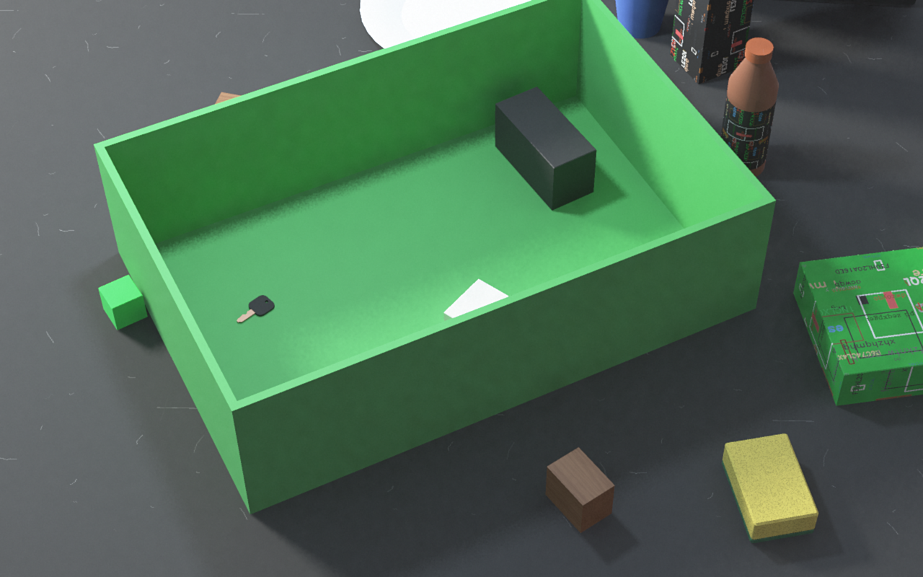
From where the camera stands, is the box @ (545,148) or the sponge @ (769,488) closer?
sponge
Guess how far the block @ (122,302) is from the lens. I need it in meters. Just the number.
1.84
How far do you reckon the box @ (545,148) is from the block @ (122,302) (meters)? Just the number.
0.51
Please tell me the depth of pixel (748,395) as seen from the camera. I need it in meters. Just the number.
1.80
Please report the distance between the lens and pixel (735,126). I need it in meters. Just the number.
1.95
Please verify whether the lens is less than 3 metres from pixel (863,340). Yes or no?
yes
